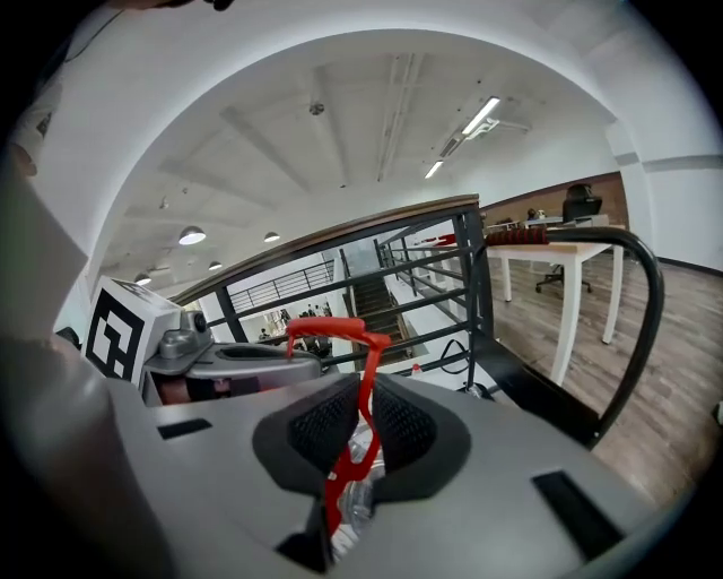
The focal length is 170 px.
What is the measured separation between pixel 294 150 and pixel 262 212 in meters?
3.300

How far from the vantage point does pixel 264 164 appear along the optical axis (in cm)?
322.9

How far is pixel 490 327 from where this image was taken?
733 mm

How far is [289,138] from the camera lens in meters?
2.712

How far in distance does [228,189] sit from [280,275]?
3971mm

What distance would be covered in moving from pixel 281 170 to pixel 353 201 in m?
2.880

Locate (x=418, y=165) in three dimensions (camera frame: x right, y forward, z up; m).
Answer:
(1.862, 4.927, 4.290)

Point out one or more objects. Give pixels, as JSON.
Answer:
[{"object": "red handle", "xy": [332, 330]}]

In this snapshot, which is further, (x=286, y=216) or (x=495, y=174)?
(x=286, y=216)

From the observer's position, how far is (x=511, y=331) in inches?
44.27

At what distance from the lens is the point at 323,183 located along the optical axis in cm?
523.9

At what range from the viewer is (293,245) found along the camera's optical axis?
669 mm

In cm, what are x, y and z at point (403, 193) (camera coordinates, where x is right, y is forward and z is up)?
(150.7, 587.4, 368.2)

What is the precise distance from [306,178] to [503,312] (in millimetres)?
5757

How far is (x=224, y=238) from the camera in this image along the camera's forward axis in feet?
19.236

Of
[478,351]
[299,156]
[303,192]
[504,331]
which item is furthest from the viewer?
[303,192]

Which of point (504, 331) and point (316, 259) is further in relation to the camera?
point (316, 259)

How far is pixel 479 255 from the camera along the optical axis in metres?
0.485
